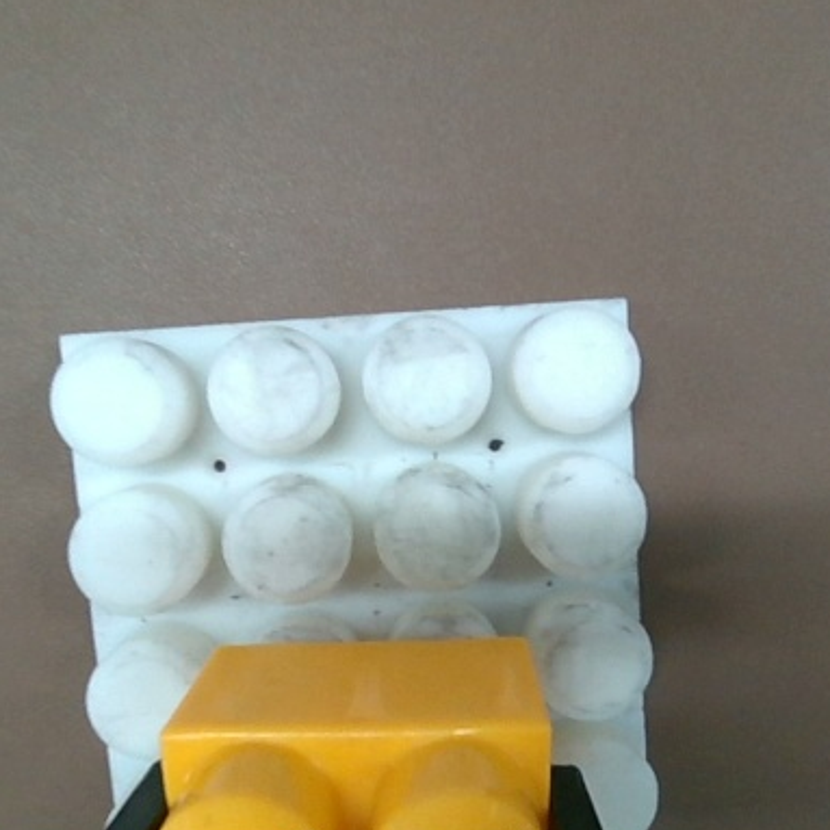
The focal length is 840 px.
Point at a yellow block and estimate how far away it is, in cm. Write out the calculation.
Pixel: (336, 770)
Edge pixels: (170, 803), (547, 796)
Span in pixels = sqrt((547 - 170)^2 + (803 - 796)^2) = 377 px
Actual span: about 5.9 cm
Depth = focal length * actual span / span in pixels = 840 * 5.9 / 377 = 13.1 cm
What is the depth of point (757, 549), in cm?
20.4
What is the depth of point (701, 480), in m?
0.20
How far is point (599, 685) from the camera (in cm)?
18.3
